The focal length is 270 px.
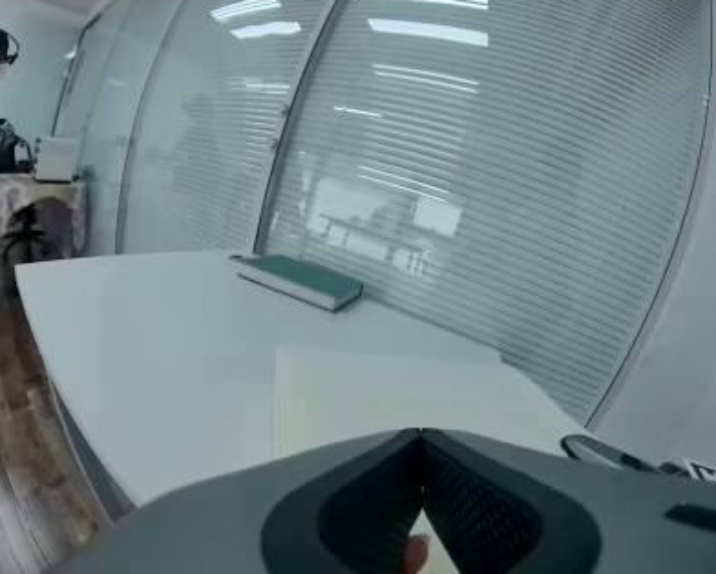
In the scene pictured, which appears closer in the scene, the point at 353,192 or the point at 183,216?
the point at 353,192

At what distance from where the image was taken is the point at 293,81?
71.1cm

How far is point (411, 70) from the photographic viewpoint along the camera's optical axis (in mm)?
590

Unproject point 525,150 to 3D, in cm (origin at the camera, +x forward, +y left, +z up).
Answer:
(50.6, -35.8, 31.3)

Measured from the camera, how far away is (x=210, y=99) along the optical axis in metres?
0.886

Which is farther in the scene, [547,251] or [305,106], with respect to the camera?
[305,106]

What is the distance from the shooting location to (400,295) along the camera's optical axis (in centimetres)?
67.8

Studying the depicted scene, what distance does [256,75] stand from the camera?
2.576 ft

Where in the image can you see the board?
(384, 388)

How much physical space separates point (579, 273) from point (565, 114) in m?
0.372

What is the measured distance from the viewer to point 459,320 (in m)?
0.624

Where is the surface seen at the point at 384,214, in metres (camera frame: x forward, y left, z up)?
(0.670, -0.062, 0.179)

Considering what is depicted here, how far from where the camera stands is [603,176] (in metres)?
0.432

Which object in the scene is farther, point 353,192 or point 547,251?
point 353,192

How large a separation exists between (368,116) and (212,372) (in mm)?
665

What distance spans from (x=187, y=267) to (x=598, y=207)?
911mm

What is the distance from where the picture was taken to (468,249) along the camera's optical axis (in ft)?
1.947

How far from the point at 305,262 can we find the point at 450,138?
49.1 cm
